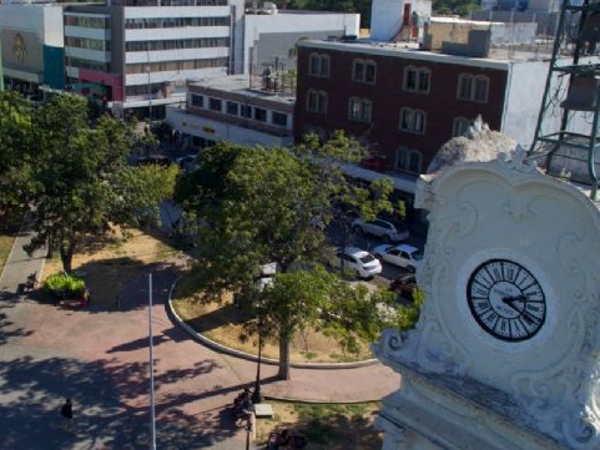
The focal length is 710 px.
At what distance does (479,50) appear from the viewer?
157ft

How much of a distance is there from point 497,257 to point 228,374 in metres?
18.3

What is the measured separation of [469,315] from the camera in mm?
14561

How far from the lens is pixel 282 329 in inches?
1033

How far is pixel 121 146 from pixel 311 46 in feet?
78.4

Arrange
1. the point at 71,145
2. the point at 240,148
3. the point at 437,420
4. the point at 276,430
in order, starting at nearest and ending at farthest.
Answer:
the point at 437,420 → the point at 276,430 → the point at 71,145 → the point at 240,148

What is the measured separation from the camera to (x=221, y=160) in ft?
130

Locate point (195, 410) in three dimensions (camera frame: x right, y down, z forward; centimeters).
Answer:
(-407, 721, 2714)

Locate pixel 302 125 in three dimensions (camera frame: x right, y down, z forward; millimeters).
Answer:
(110, -7966, 56836)

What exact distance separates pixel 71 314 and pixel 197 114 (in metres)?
37.9

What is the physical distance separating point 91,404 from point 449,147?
1839 centimetres

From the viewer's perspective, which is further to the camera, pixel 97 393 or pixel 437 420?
pixel 97 393

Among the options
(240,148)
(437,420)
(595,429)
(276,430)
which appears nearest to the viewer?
(595,429)

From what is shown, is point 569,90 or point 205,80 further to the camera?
point 205,80

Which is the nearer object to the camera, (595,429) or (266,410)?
(595,429)

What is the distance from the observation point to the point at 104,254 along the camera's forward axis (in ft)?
136

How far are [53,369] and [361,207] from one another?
1460 centimetres

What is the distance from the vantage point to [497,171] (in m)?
13.3

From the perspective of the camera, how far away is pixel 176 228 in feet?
125

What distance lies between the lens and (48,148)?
33414 mm

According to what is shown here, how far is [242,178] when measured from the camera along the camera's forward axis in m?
27.4

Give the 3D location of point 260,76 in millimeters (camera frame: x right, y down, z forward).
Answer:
(-4035, -14783, 70247)

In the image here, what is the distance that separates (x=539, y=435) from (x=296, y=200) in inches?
618
